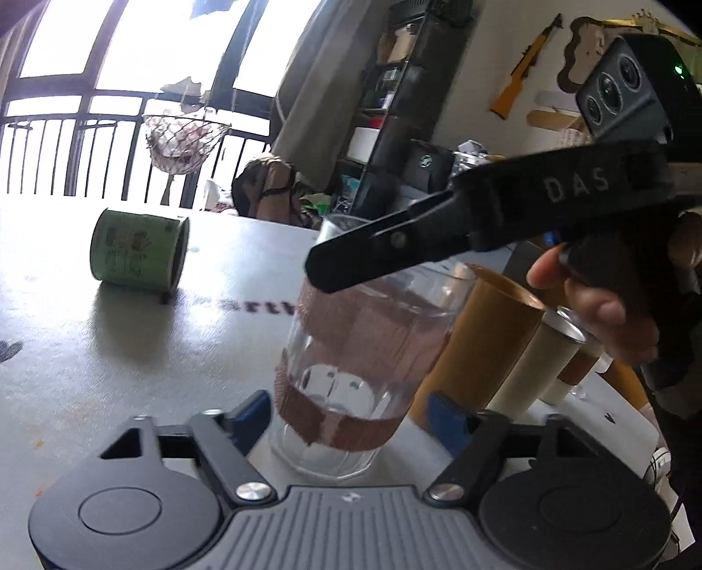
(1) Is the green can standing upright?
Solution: No, it's on its side.
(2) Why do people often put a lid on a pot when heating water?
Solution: A lid keeps heat in, so the water boils sooner.
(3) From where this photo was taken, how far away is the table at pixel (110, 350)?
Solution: 18.0cm
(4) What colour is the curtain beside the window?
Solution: Grey.
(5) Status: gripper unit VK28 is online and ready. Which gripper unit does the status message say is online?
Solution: The unit that is online is VK28.
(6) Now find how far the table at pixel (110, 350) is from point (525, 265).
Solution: 113.1cm
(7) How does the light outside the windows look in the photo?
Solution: Very bright and washed out.
